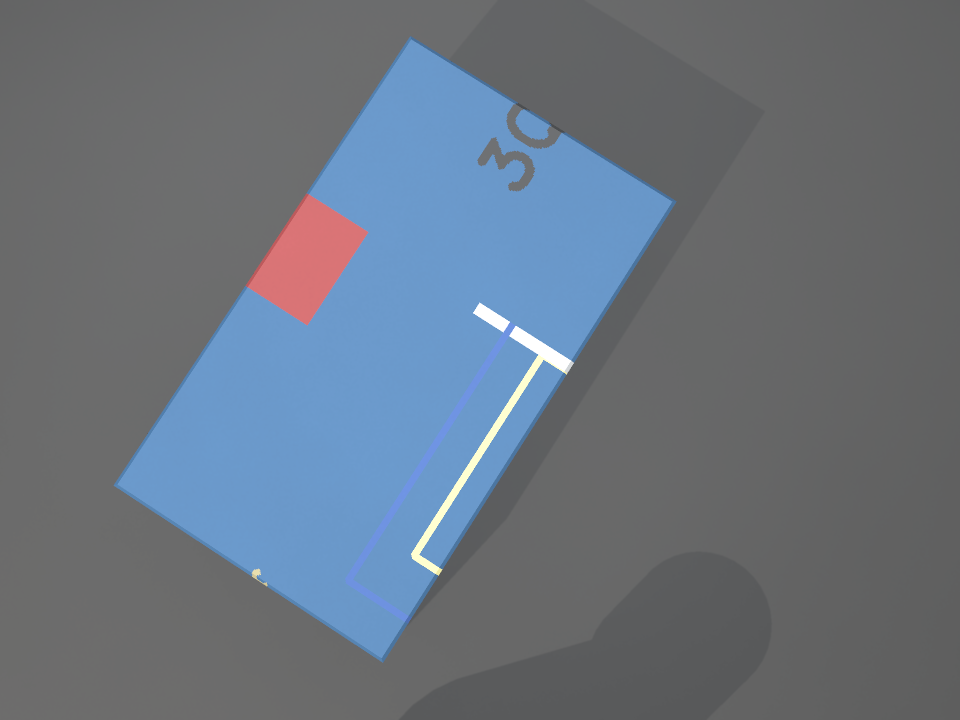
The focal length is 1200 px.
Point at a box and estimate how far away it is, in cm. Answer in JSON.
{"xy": [395, 347], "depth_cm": 26.7}
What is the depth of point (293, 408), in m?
0.266
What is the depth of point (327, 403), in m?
0.266
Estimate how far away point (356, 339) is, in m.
0.267
